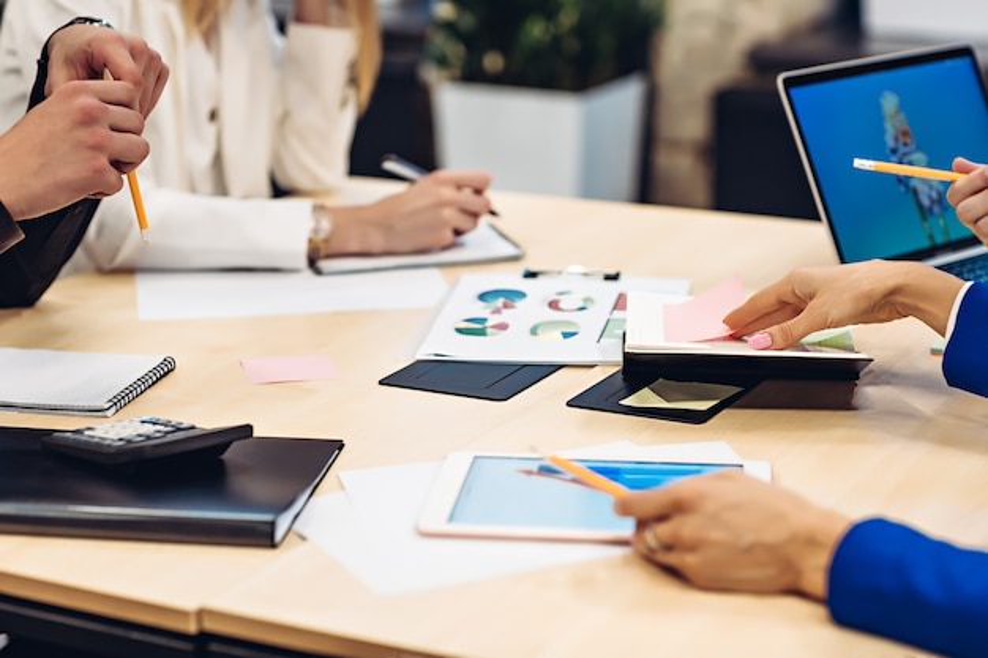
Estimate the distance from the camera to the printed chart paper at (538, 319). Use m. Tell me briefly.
It's 1.96 m away.
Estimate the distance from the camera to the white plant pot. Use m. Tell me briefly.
It's 3.77 m away.
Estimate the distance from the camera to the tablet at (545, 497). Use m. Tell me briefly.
It's 1.57 m away.
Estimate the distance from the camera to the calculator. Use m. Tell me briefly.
It's 1.59 m away.
